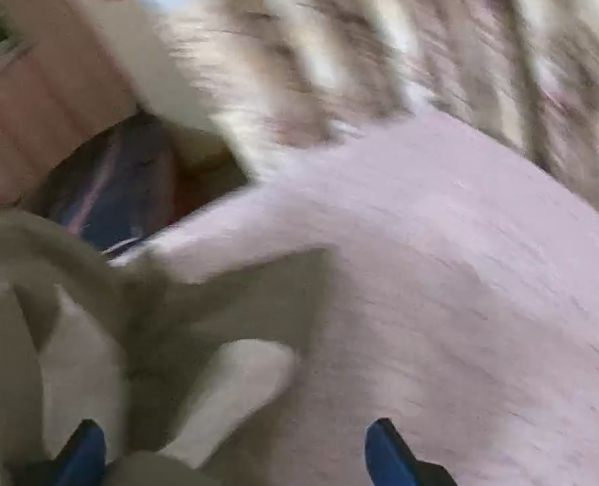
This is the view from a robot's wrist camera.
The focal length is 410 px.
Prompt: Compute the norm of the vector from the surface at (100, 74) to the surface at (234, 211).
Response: About 9.4 ft

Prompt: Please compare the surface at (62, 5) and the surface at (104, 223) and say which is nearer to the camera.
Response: The surface at (104, 223)

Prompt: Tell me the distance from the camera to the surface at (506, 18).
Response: About 1.4 ft

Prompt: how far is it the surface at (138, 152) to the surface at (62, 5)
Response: About 5.6 ft

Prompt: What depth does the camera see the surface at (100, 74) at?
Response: About 8.6 ft

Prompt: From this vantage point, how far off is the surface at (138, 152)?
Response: About 5.9 ft

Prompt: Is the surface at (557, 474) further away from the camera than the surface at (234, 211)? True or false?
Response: False

